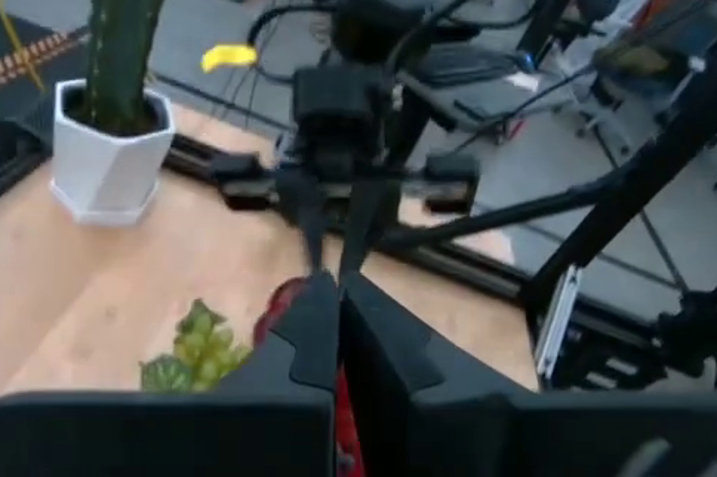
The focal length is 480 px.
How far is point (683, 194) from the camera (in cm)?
348.9
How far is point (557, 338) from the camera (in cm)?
65.4
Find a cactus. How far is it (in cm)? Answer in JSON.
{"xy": [126, 46], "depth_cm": 47.9}
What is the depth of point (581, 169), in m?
3.37
